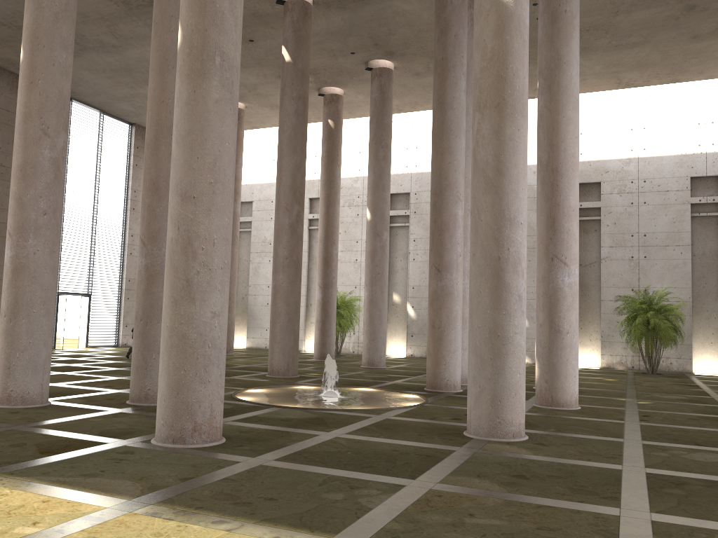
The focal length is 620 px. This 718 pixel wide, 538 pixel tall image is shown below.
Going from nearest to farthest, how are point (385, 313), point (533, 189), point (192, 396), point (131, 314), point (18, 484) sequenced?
point (18, 484) < point (192, 396) < point (385, 313) < point (533, 189) < point (131, 314)

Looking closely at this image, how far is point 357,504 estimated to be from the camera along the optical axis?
17.2 ft

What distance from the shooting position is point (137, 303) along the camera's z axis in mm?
10776

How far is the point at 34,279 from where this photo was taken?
33.0 ft

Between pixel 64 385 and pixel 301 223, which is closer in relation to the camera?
pixel 64 385

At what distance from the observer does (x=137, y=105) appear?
26838mm

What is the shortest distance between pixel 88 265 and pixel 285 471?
23763 millimetres

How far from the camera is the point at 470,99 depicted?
1640 cm

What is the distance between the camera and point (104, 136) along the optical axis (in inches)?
1094

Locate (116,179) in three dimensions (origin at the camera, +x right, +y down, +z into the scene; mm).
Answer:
(-11193, -4119, 28647)

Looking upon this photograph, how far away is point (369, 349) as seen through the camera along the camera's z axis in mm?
20697

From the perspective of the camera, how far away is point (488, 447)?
25.6ft

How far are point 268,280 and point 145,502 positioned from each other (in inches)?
1006

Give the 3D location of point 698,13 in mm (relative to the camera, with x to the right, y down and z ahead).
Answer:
(9598, -7221, 17568)

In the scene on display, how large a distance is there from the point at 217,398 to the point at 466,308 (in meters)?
9.50

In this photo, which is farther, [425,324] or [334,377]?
[425,324]

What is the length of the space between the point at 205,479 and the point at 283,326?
10.5 metres

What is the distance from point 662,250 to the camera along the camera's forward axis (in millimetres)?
23659

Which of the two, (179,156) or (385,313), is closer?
(179,156)

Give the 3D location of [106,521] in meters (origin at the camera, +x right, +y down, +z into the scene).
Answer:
(-1.87, 1.87, 4.61)

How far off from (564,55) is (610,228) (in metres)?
13.7

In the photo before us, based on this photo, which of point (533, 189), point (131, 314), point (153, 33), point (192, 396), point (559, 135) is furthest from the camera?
point (131, 314)

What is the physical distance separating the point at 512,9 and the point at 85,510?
810 centimetres
